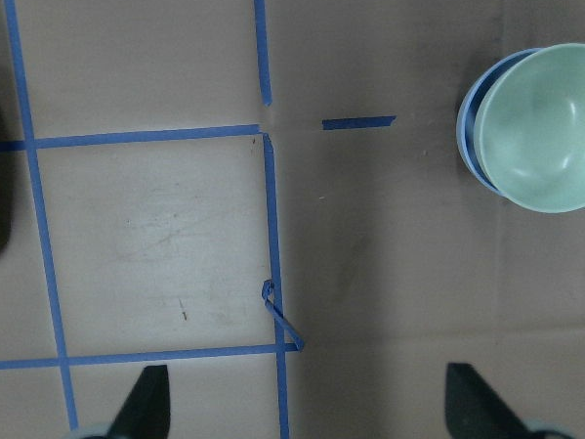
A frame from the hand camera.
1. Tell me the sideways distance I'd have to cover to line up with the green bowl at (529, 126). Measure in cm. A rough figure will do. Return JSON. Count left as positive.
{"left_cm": -24}
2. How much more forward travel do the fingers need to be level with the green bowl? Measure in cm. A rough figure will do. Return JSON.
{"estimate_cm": 29}
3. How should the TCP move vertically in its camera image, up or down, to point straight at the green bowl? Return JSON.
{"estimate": "up"}
